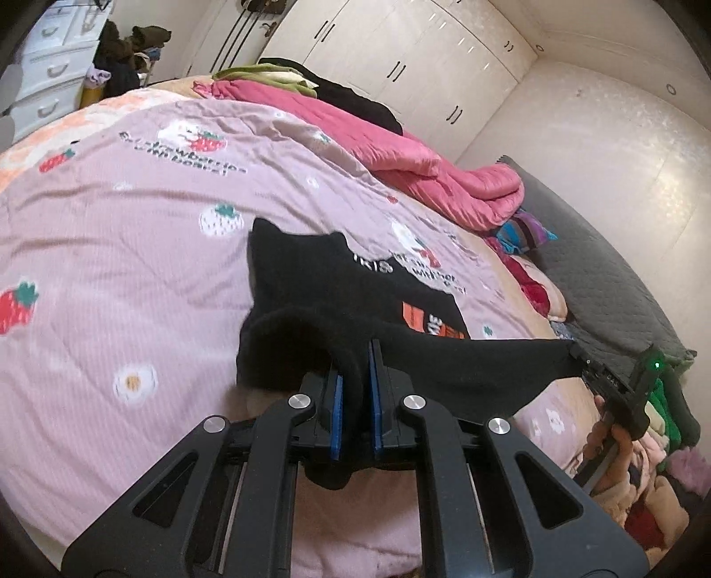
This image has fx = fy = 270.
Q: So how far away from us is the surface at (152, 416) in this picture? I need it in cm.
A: Close to 13.5 cm.
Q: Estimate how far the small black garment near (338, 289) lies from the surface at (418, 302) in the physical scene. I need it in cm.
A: About 16.9 cm.
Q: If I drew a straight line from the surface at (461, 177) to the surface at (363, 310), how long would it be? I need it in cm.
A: About 134.5 cm apart.
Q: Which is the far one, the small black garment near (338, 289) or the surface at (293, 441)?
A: It would be the small black garment near (338, 289).
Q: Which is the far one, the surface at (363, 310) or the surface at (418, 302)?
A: Farther: the surface at (418, 302)
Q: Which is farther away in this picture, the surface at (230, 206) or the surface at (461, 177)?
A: Farther: the surface at (461, 177)
